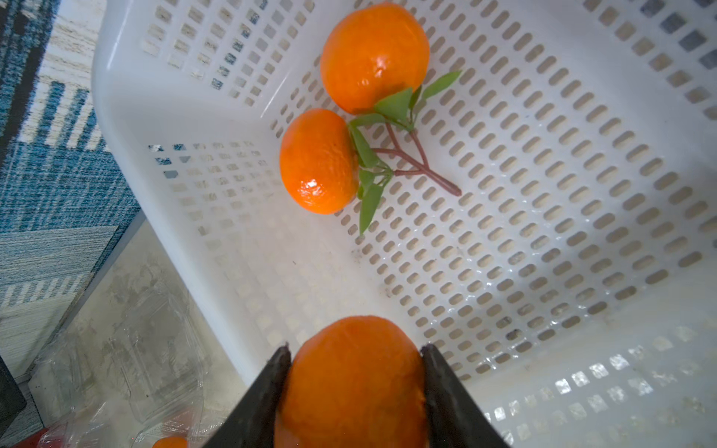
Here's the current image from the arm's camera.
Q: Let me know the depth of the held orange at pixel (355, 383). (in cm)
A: 8.0 cm.
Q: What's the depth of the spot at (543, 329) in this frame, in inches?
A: 6.6 in.
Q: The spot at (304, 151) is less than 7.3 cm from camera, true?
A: No.
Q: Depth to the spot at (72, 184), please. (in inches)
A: 11.1 in.
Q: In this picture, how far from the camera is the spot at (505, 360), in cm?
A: 17.7 cm.
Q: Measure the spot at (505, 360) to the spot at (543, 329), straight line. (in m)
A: 0.033 m.
